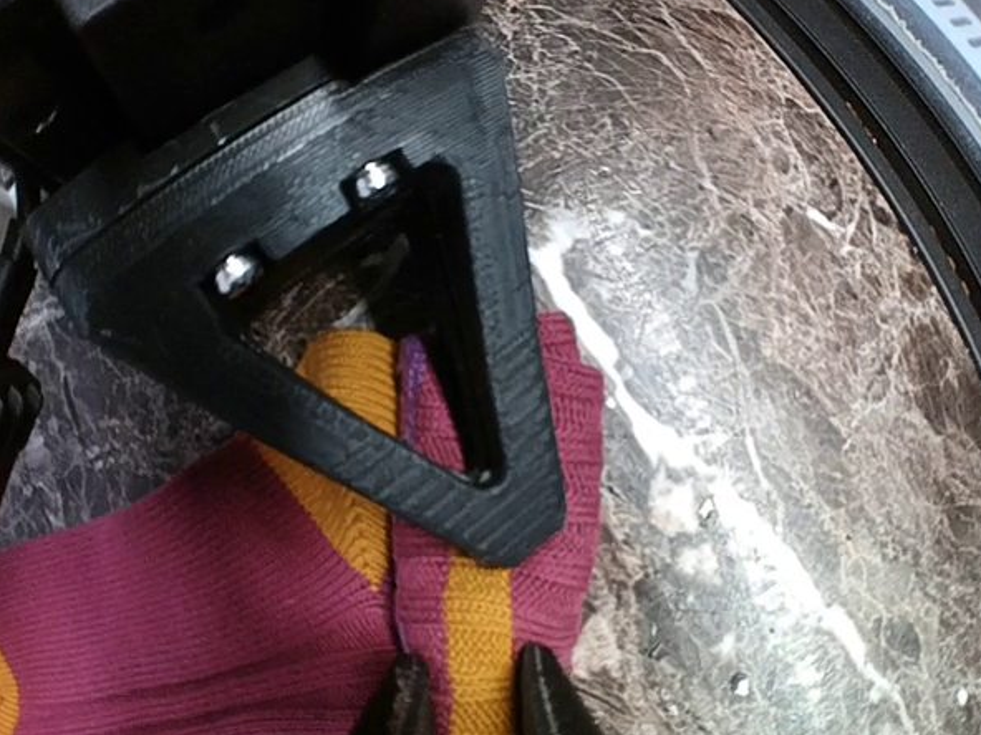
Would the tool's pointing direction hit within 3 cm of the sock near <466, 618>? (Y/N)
Y
